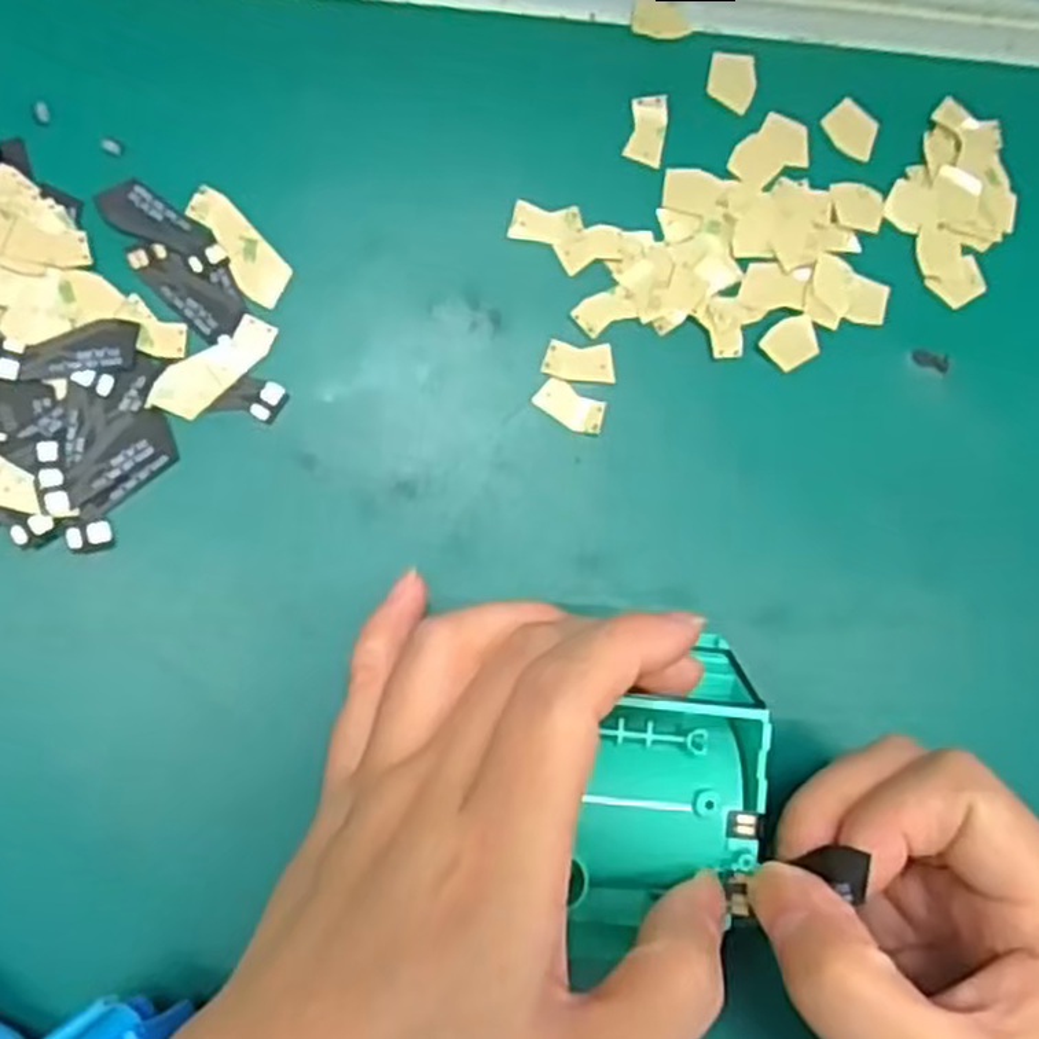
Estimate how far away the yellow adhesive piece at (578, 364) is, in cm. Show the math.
Endpoints: (541, 364), (615, 369)
Real span ≈ 2.1 cm
Apparent span = √((615 − 541)² + (369 − 364)²) = 74 px
Focal length ≈ 1010 px
Distance = focal length × real span ÷ apparent span = 1010 × 2.1 ÷ 74 = 28.7 cm
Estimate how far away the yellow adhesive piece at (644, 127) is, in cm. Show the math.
Endpoints: (663, 94), (650, 168)
Real span ≈ 2.2 cm
Apparent span = √((663 − 650)² + (168 − 94)²) = 75 px
Distance = focal length × real span ÷ apparent span = 1010 × 2.2 ÷ 75 = 29.6 cm
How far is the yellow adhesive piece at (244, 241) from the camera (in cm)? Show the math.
Endpoints: (191, 196), (280, 296)
Real span ≈ 3.8 cm
Apparent span = √((280 − 191)² + (296 − 196)²) = 134 px
Distance = focal length × real span ÷ apparent span = 1010 × 3.8 ÷ 134 = 28.6 cm
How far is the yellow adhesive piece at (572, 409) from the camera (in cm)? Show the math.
Endpoints: (537, 390), (602, 425)
Real span ≈ 2.1 cm
Apparent span = √((602 − 537)² + (425 − 390)²) = 74 px
Distance = focal length × real span ÷ apparent span = 1010 × 2.1 ÷ 74 = 28.7 cm
